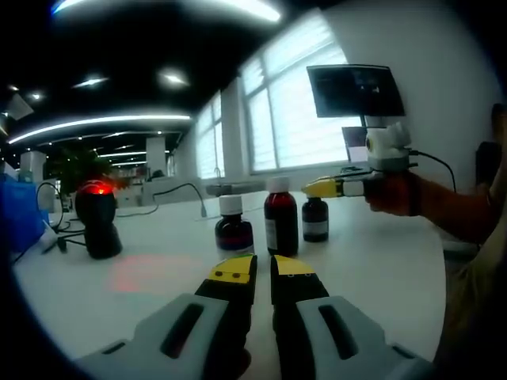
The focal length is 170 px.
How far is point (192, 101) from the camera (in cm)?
312.9
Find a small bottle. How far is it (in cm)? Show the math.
Location: (280, 209)
Opposite edges: (265, 217), (296, 215)
Size in the image = √((296 − 265)² + (217 − 215)²) = 31 px
Physical size ≈ 4.3 cm
Distance from the camera = focal length × physical size / size in the image = 170 × 4.3 / 31 = 23.6 cm
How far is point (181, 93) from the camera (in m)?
2.742
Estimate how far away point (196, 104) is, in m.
3.315
